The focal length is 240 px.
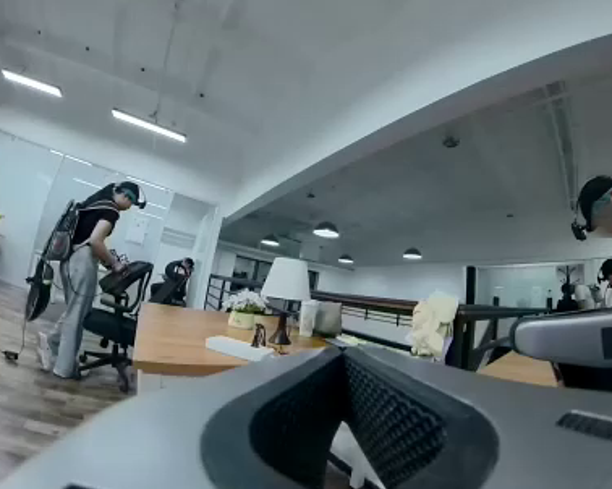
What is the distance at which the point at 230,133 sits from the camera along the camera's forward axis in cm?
447.5

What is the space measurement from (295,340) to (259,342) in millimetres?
325

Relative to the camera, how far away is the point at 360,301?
4.510 feet

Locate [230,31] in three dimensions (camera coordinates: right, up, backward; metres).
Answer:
(-1.033, 2.582, -2.388)

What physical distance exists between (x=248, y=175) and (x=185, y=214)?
159.4 cm

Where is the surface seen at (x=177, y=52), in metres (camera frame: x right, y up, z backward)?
(-1.925, 2.631, -2.745)

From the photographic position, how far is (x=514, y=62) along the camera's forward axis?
0.774m

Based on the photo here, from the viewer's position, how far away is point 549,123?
71.26 inches

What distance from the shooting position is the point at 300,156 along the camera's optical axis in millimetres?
2659

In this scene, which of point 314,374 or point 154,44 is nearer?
point 314,374

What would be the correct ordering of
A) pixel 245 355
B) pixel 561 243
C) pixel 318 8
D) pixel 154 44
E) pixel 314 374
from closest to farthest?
1. pixel 314 374
2. pixel 245 355
3. pixel 318 8
4. pixel 154 44
5. pixel 561 243

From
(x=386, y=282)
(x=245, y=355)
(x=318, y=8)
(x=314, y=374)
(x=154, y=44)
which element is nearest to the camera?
(x=314, y=374)

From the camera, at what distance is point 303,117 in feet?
9.623

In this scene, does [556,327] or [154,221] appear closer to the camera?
[556,327]

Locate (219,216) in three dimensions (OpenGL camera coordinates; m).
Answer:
(-1.800, 0.569, -5.010)

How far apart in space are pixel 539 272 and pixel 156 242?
27.196 ft

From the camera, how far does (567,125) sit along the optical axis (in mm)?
1819

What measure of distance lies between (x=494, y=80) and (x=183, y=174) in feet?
16.705

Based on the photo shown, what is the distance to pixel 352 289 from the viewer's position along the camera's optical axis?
6.166 metres

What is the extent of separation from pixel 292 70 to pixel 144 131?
3168 mm

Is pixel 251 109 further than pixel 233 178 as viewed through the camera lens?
No

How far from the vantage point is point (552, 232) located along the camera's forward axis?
359.0 centimetres

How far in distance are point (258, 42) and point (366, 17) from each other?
54.42 inches
